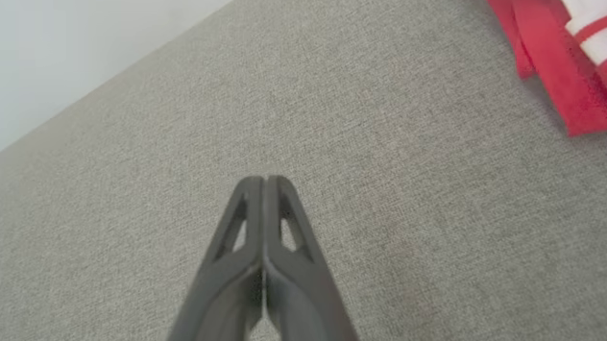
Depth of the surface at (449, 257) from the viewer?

Roughly 172mm.

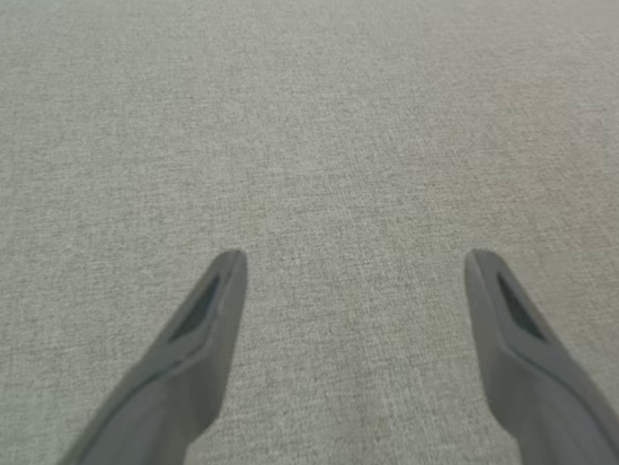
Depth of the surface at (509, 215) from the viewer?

Roughly 217mm.

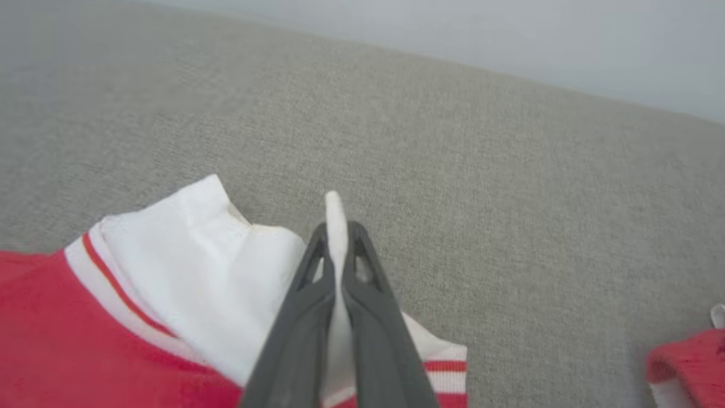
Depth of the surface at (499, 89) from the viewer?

Roughly 272mm.

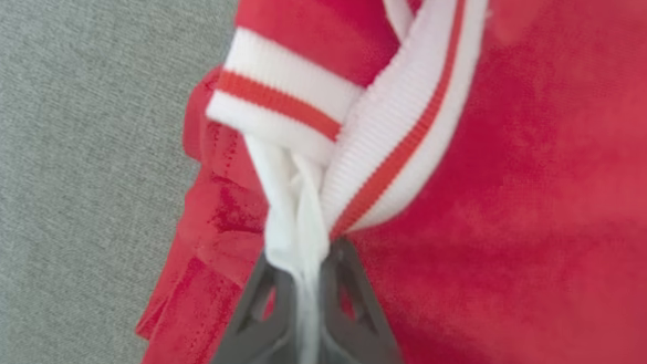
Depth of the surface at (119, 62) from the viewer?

Roughly 181mm.

